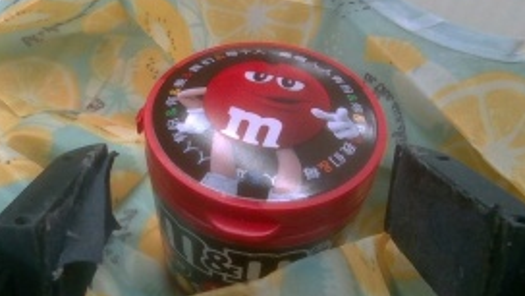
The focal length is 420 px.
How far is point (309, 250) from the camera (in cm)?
11.1
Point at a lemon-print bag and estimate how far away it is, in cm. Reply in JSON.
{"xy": [508, 118], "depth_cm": 12.7}
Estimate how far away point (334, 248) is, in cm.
11.7
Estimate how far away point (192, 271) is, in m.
0.127
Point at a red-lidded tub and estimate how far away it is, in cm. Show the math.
Location: (261, 122)
Edges: (150, 180), (385, 132)
Size in pixels = √((385 − 150)² + (180 − 132)²) = 240 px
Physical size ≈ 5.9 cm
Depth = focal length × physical size ÷ size in pixels = 420 × 5.9 ÷ 240 = 10.3 cm
